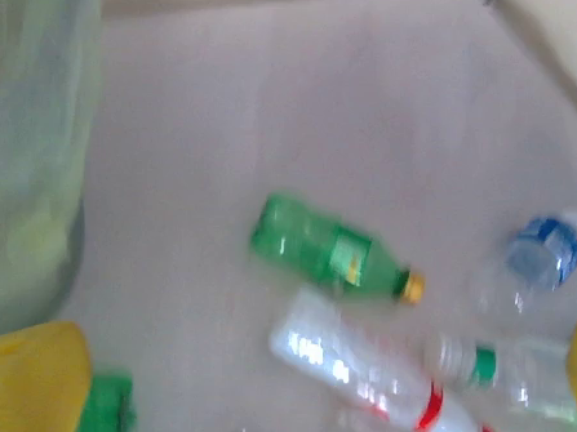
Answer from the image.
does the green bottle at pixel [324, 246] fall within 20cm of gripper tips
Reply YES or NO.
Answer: NO
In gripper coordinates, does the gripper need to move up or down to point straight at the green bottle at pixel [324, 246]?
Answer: down
